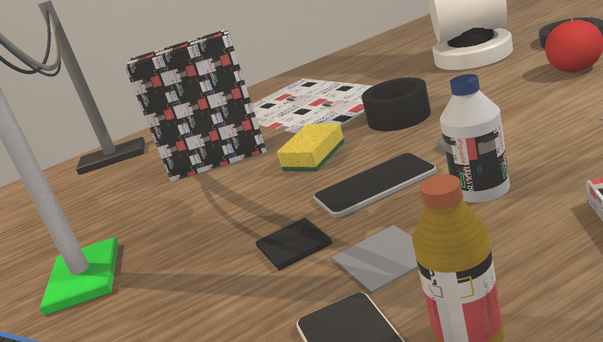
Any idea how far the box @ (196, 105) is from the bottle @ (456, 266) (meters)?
0.593
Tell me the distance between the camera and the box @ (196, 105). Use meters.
0.935
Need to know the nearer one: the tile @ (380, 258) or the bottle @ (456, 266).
bottle
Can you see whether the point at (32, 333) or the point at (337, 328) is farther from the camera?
point at (32, 333)
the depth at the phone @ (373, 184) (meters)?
0.769
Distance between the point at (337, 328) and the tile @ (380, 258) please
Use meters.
0.112
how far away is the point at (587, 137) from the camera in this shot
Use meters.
0.748
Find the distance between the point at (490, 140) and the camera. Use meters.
0.650
